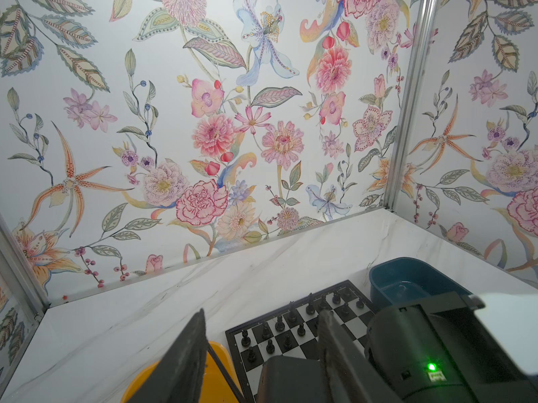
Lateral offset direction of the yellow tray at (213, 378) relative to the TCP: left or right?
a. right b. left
b
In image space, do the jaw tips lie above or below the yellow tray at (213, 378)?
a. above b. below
a
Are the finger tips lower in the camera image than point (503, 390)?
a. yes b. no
b
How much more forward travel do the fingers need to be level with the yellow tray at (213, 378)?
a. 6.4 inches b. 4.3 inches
a
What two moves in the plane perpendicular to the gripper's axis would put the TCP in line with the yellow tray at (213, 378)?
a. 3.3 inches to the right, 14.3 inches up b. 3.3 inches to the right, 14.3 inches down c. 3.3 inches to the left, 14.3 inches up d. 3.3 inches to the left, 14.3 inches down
d
